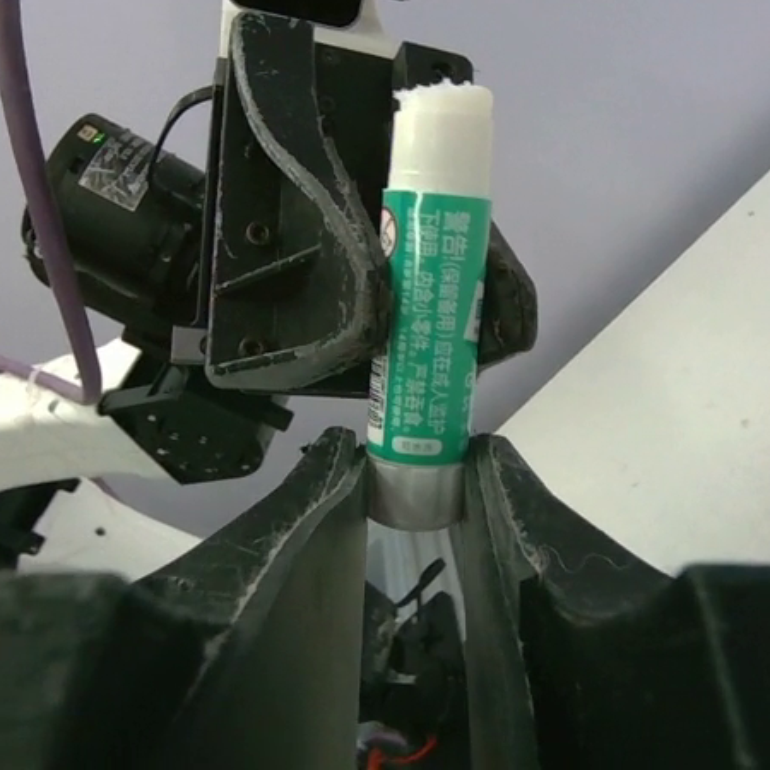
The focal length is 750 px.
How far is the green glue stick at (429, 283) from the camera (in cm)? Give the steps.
Real size: about 7.7 cm
Edge pixels: (409, 530), (447, 83)
Size in the image = sqrt((447 - 409)^2 + (530 - 83)^2) = 449 px
Distance = focal length * real size / size in the image = 750 * 7.7 / 449 = 12.9 cm
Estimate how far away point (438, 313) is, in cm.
12.6
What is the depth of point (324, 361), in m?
0.151
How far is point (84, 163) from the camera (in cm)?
27.2
